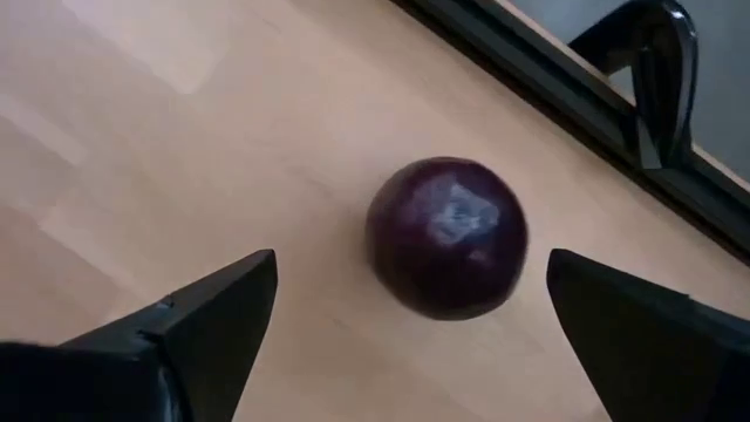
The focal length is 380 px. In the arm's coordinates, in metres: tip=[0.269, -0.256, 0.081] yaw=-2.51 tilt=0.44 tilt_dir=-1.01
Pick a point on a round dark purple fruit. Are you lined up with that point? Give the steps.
Round dark purple fruit: at (447, 238)
Where the gripper would land: (398, 267)
Error right in the picture ≈ 0.017 m
Error up in the picture ≈ 0.011 m
Picture right, in the arm's axes = (cos(yaw), sin(yaw)) = (cos(-2.51), sin(-2.51)) = (-0.807, -0.590)
Picture up, in the arm's axes = (-sin(yaw), cos(yaw)) = (0.590, -0.807)
Move = error right * picture right + error up * picture up = 0.017 * (-0.807, -0.590) + 0.011 * (0.590, -0.807) = (-0.007, -0.019) m
Goal = tip + move = (0.269, -0.256) + (-0.007, -0.019) = (0.262, -0.275) m
Length of the move = sqrt((-0.007)^2 + (-0.019)^2) = 0.02025 m
Lined up (within 0.02 m)? 0.02025 >= 0.02, so no
